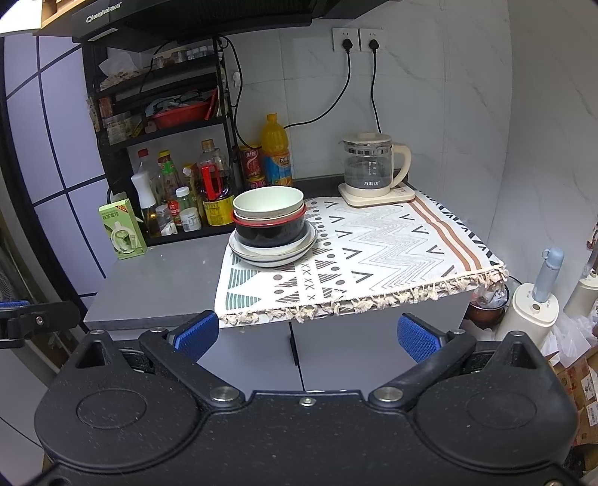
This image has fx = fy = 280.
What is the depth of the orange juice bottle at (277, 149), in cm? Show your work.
Real size: about 7.3 cm
Opposite edges: (263, 151), (288, 149)
Apparent size = sqrt((288 - 263)^2 + (151 - 149)^2) = 25 px
Depth = focal length * real size / apparent size = 280 * 7.3 / 25 = 81.8 cm
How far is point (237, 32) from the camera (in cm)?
60.7
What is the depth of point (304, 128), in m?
0.827
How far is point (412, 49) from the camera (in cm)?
70.8
